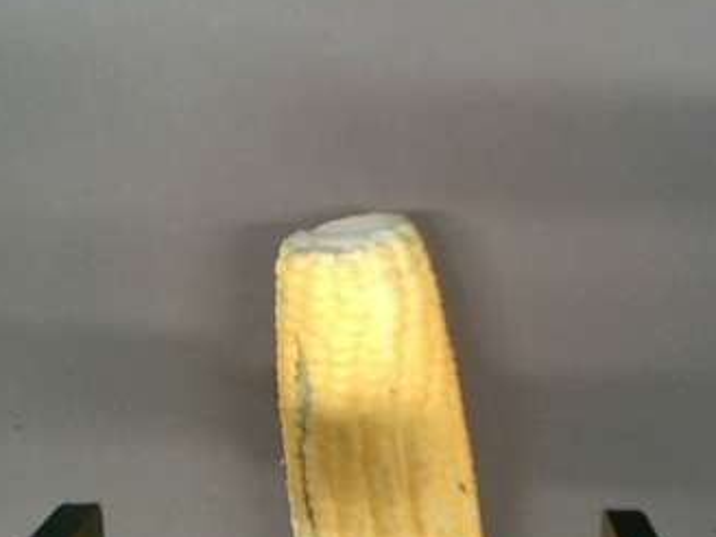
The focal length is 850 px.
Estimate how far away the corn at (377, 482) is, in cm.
21.5
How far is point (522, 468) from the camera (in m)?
0.249
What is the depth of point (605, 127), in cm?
22.1
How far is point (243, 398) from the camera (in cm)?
24.4
